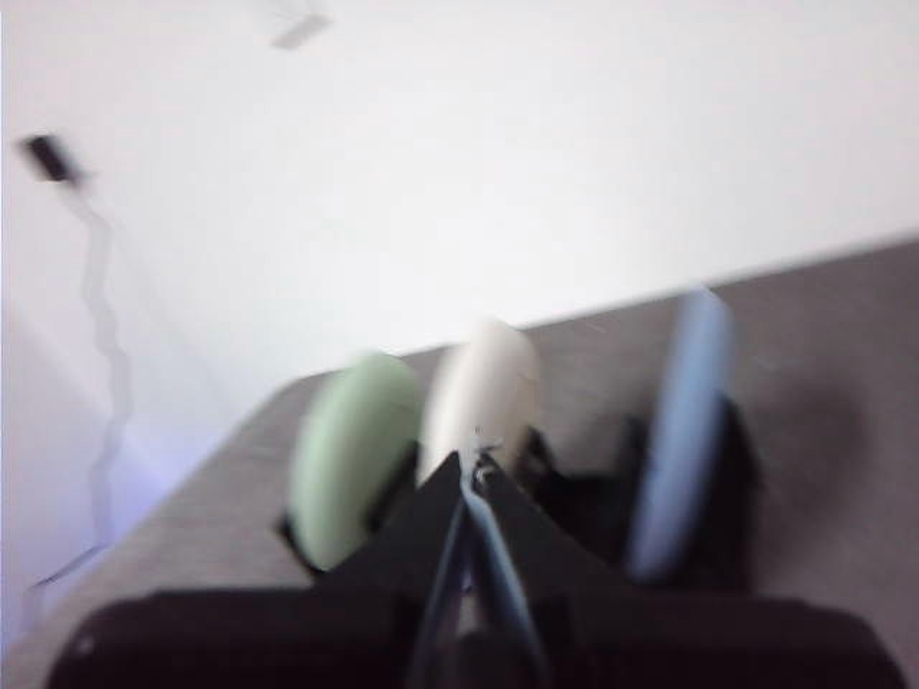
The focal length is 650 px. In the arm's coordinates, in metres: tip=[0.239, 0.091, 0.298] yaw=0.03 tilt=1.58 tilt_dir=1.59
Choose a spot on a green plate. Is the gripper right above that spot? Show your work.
Green plate: at (353, 454)
Where the gripper would land: below the image
Error right in the image ≈ -0.165 m
Error up in the image ≈ 0.360 m
Image right, in the arm's axes = (cos(yaw), sin(yaw)) = (cos(0.03), sin(0.03)) = (1.000, 0.030)
Image up, in the arm's axes = (-sin(yaw), cos(yaw)) = (-0.030, 1.000)
Move = error right × image right + error up × image up = -0.165 × (1.000, 0.030) + 0.360 × (-0.030, 1.000) = (-0.176, 0.355) m
New position = tip + move = (0.239, 0.091) + (-0.176, 0.355) = (0.063, 0.446) m
Length of the move = √((-0.176)² + 0.355²) = 0.396 m
Lined up (within 0.02 m)? 0.396 ≥ 0.02, so no
